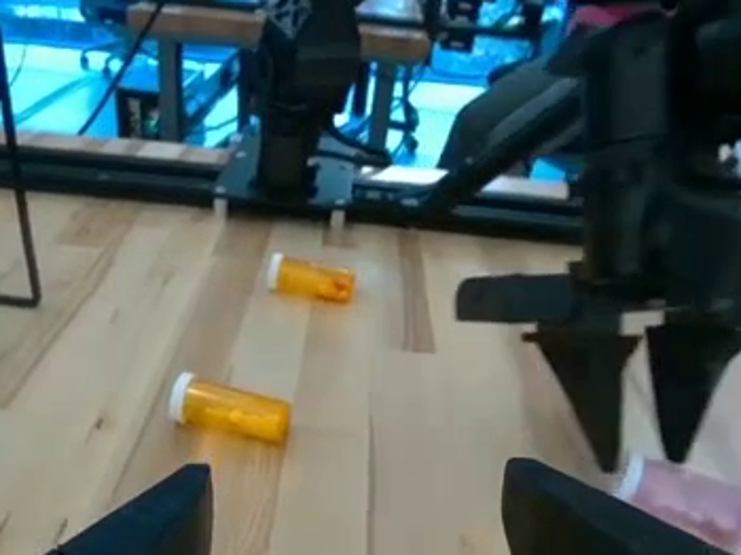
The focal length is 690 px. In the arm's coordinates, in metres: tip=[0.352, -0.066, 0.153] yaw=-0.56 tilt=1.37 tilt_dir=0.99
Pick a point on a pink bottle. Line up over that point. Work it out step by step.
Pink bottle: at (708, 507)
Going straight down, the gripper lands: below the picture
Gap right in the picture: about 0.207 m
Gap up in the picture: about 0.167 m
Picture right, in the arm's axes = (cos(yaw), sin(yaw)) = (cos(-0.56), sin(-0.56)) = (0.847, -0.531)
Picture up, in the arm's axes = (-sin(yaw), cos(yaw)) = (0.531, 0.847)
Move = gap right * picture right + gap up * picture up = 0.207 * (0.847, -0.531) + 0.167 * (0.531, 0.847) = (0.264, 0.032) m
New position = tip + move = (0.352, -0.066) + (0.264, 0.032) = (0.616, -0.034) m
Distance to move = sqrt(0.264^2 + 0.032^2) = 0.266 m
Lined up already (within 0.02 m)? 0.266 >= 0.02, so no
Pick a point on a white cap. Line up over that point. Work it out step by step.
White cap: at (187, 376)
Going straight down, the gripper lands: below the picture
Gap right in the picture: about -0.057 m
Gap up in the picture: about 0.231 m
Picture right, in the arm's axes = (cos(yaw), sin(yaw)) = (cos(-0.56), sin(-0.56)) = (0.847, -0.531)
Picture up, in the arm's axes = (-sin(yaw), cos(yaw)) = (0.531, 0.847)
Move = gap right * picture right + gap up * picture up = -0.057 * (0.847, -0.531) + 0.231 * (0.531, 0.847) = (0.074, 0.226) m
New position = tip + move = (0.352, -0.066) + (0.074, 0.226) = (0.426, 0.160) m
Distance to move = sqrt(0.074^2 + 0.226^2) = 0.238 m
Lined up already (within 0.02 m)? 0.238 >= 0.02, so no
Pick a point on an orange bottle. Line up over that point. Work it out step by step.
Orange bottle: at (214, 407)
Going straight down, the gripper lands: below the picture
Gap right in the picture: about -0.040 m
Gap up in the picture: about 0.219 m
Picture right, in the arm's axes = (cos(yaw), sin(yaw)) = (cos(-0.56), sin(-0.56)) = (0.847, -0.531)
Picture up, in the arm's axes = (-sin(yaw), cos(yaw)) = (0.531, 0.847)
Move = gap right * picture right + gap up * picture up = -0.040 * (0.847, -0.531) + 0.219 * (0.531, 0.847) = (0.082, 0.207) m
New position = tip + move = (0.352, -0.066) + (0.082, 0.207) = (0.434, 0.141) m
Distance to move = sqrt(0.082^2 + 0.207^2) = 0.223 m
Lined up already (within 0.02 m)? 0.223 >= 0.02, so no
